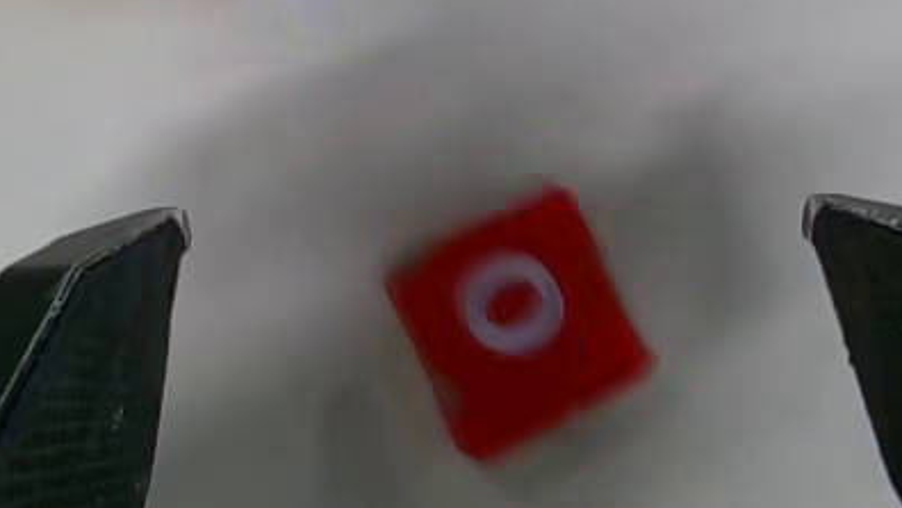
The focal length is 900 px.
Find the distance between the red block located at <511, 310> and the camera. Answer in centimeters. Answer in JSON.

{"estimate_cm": 13.4}

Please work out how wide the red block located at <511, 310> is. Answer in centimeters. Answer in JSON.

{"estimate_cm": 3.1}

